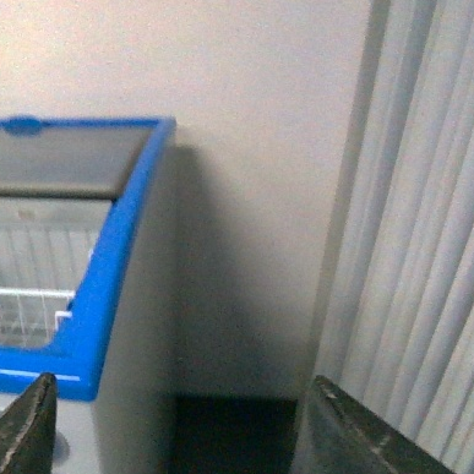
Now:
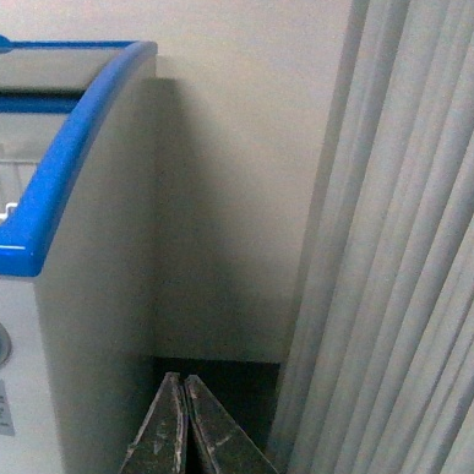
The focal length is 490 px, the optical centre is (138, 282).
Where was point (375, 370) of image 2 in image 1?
hidden
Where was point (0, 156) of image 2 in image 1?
[31, 220]
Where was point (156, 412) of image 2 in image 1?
on the gripper
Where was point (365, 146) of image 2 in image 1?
[372, 226]
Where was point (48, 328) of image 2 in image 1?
[100, 435]
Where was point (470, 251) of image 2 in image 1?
[467, 351]
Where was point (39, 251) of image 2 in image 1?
[95, 379]
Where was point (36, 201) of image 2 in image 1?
[88, 323]
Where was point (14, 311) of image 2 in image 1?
[72, 424]
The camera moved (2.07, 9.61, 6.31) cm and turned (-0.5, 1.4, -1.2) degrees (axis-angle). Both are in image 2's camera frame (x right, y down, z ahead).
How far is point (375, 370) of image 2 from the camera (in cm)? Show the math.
In image 1: hidden, so can't triangulate
Depth by eye ≈ 59.7 cm
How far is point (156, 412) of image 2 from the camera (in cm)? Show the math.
In image 1: it moves with the camera, so can't triangulate
Depth by eye ≈ 8.4 cm
